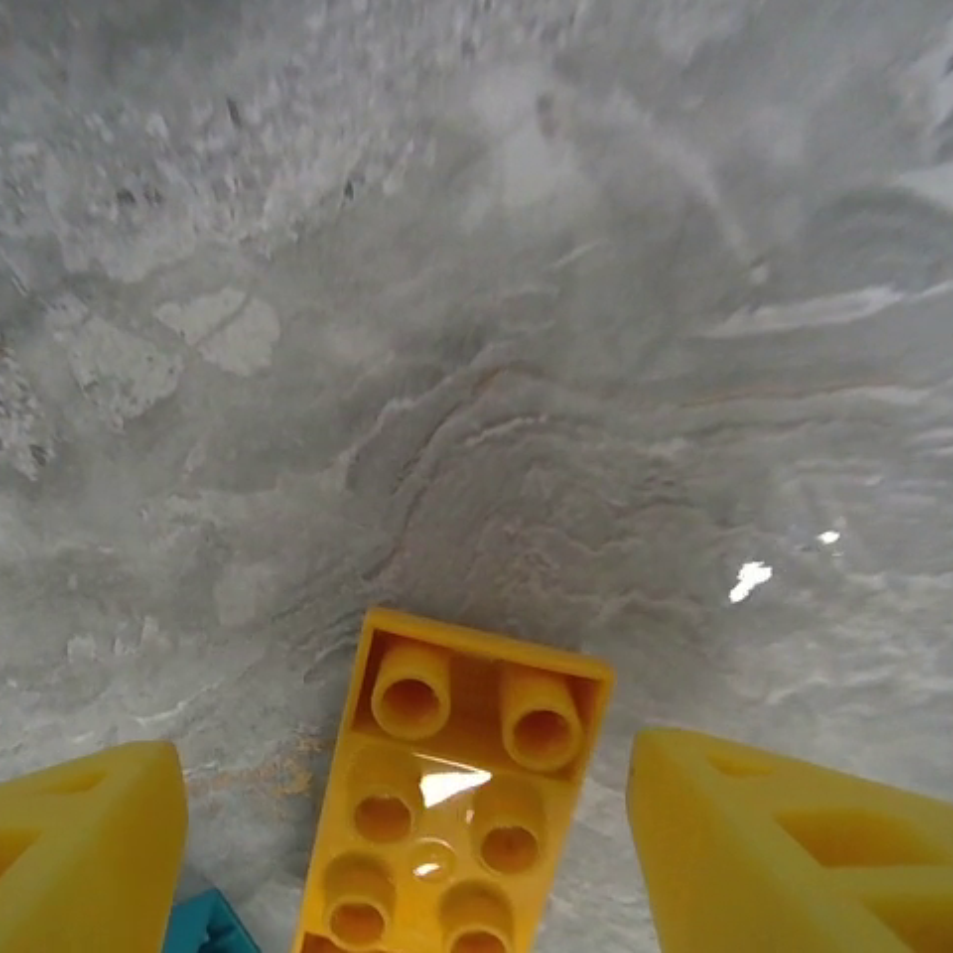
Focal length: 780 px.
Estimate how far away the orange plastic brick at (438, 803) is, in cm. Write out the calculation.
Physical span ≈ 3.1 cm
Opposite edges: (329, 778), (565, 833)
Apparent span = √((565 - 329)² + (833 - 778)²) = 242 px
Distance from the camera = focal length · physical span / apparent span = 780 · 3.1 / 242 = 10.0 cm
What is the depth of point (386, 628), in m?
0.096
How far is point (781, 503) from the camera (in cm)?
10.7
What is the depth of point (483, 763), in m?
0.097
